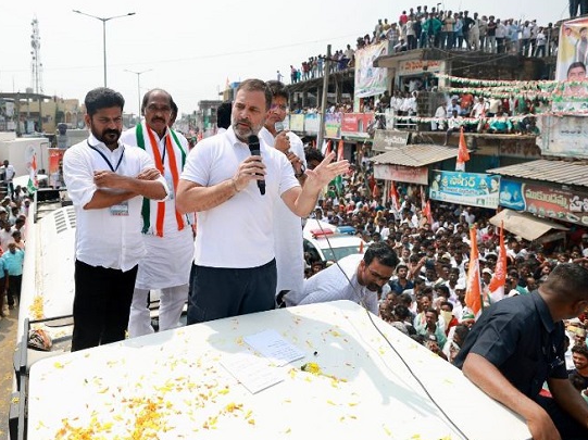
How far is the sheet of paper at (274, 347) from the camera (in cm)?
245.5
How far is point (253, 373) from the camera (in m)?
2.248
